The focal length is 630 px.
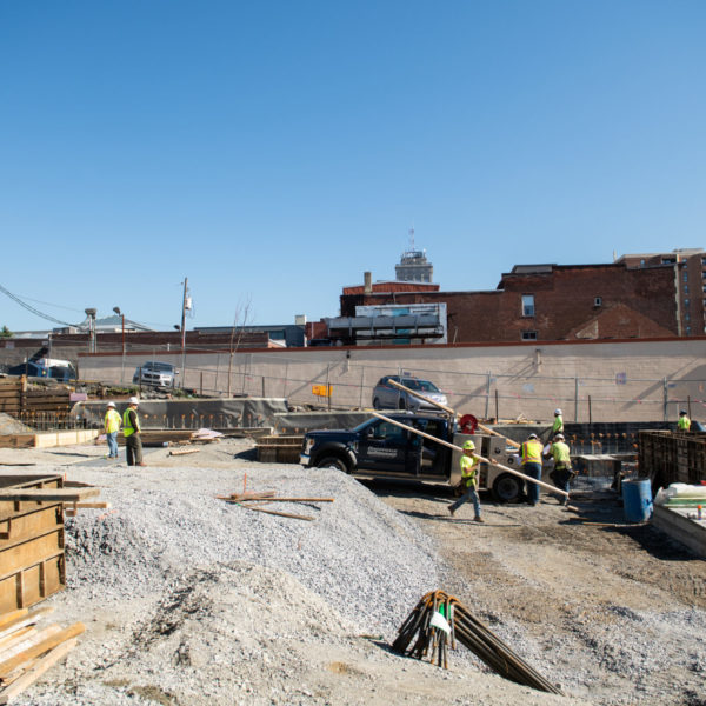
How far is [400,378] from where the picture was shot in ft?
88.0

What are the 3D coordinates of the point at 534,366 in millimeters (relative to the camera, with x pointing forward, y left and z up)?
(30922, -8878, -661)

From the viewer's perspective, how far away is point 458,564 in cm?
963

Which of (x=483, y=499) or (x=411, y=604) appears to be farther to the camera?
(x=483, y=499)

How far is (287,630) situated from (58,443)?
55.9 feet

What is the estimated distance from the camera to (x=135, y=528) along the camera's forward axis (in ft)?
24.8

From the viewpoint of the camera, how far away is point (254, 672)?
15.1 feet

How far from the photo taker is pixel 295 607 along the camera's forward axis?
6.22 meters

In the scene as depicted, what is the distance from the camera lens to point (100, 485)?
34.0 feet

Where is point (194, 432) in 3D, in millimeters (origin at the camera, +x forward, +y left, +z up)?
(21578, 5393, -2707)

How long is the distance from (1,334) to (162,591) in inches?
3223

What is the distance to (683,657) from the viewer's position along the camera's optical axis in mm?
6246

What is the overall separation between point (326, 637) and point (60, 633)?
2.24m

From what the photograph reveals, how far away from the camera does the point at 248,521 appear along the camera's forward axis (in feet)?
29.5

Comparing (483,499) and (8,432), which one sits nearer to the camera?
(483,499)

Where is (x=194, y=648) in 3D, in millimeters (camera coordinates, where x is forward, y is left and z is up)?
(4824, 1206, -2255)

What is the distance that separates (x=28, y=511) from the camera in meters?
6.22

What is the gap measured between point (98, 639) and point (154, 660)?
2.89 ft

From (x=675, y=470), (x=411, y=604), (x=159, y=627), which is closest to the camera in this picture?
(x=159, y=627)

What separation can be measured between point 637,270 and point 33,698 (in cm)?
4894

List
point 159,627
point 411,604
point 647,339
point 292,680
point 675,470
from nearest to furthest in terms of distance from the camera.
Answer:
point 292,680 → point 159,627 → point 411,604 → point 675,470 → point 647,339

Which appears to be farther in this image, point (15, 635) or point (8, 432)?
point (8, 432)

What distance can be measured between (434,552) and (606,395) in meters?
22.2
